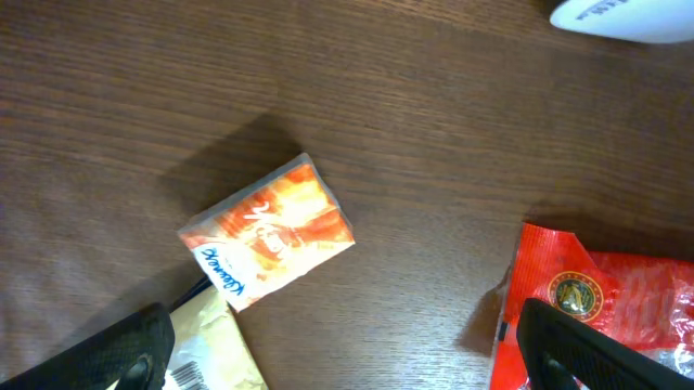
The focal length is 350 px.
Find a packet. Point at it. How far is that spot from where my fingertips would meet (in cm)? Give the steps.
Where the fingertips would meet: pixel (344, 320), depth ~ 9.5 cm
Packet: pixel (275, 229), depth ~ 17.1 cm
Ahead = object depth - fingertip depth = 17.1 - 9.5 = 7.6 cm
Right of the fingertips ~ -3.4 cm
Down from the fingertips ~ -1.7 cm
Straight-line distance = sqrt(ahead**2 + right**2 + down**2) = sqrt(7.6**2 + (-3.4)**2 + (-1.7)**2) = 8.5 cm
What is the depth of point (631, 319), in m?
0.21
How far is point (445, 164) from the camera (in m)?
0.21
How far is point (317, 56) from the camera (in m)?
0.19
